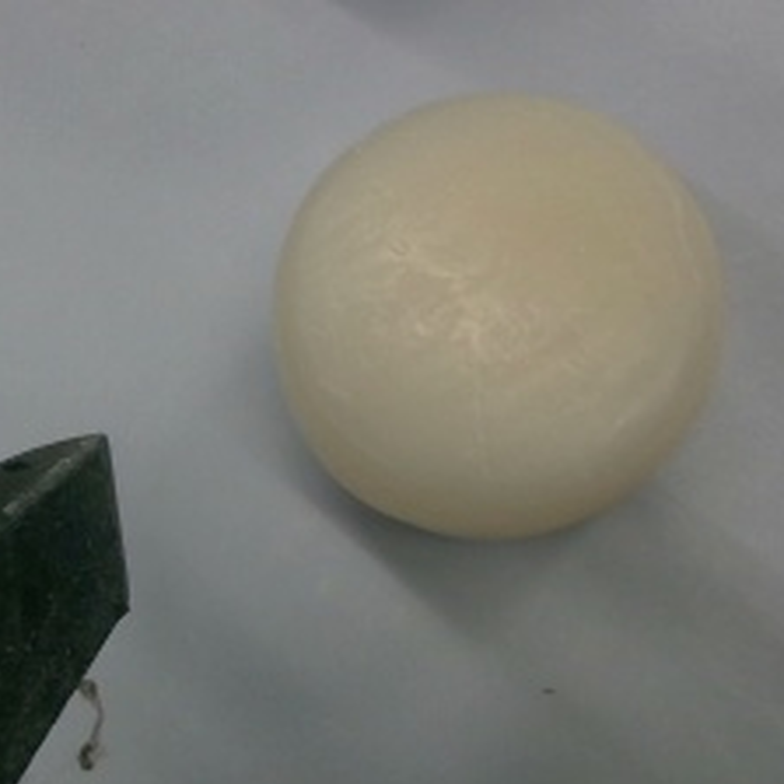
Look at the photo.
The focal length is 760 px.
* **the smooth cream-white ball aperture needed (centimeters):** 6.3
